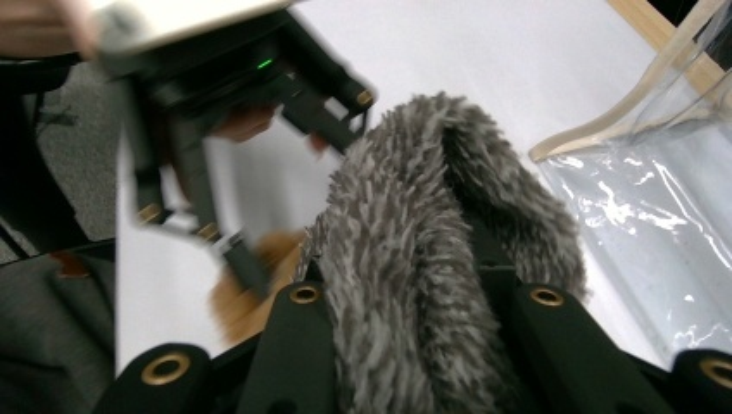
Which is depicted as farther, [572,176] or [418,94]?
[418,94]

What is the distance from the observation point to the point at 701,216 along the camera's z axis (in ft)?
0.924

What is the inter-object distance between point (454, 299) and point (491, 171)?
3.5 centimetres

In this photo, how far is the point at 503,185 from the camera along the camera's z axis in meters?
0.089

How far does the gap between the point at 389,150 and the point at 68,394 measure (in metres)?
0.337

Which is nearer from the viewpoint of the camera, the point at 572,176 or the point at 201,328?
the point at 201,328

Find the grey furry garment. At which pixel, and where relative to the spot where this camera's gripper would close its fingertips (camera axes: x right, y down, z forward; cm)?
(430, 207), offset (0.6, -0.6, -2.9)

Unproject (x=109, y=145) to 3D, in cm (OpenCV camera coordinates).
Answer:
(-73.8, -17.6, 107.5)

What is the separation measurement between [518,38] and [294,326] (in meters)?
0.400

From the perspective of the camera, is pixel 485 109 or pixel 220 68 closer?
pixel 220 68

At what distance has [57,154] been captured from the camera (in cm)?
104.6

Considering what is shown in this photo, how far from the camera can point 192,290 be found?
0.747 feet

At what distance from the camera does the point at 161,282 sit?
0.229 metres

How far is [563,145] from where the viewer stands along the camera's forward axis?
301mm

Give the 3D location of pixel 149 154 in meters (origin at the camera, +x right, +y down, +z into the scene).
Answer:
(-0.080, -0.020, 0.139)

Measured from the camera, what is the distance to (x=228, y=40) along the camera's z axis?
0.452 feet

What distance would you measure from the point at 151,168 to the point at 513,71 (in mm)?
324

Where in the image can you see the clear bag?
(656, 190)

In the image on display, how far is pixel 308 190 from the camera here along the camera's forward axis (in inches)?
10.63
